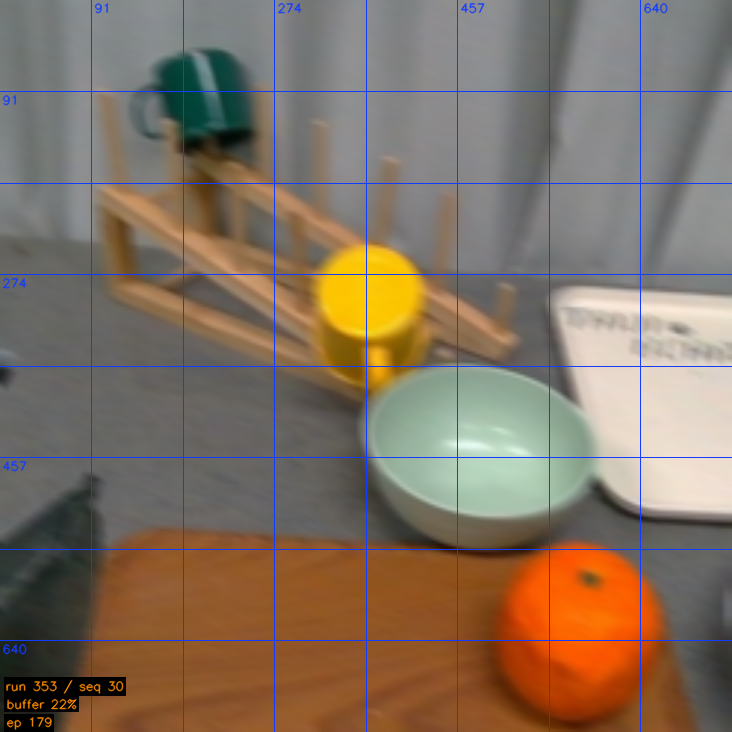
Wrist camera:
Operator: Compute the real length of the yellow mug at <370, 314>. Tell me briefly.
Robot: 9.6 centimetres.
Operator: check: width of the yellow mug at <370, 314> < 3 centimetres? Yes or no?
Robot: no
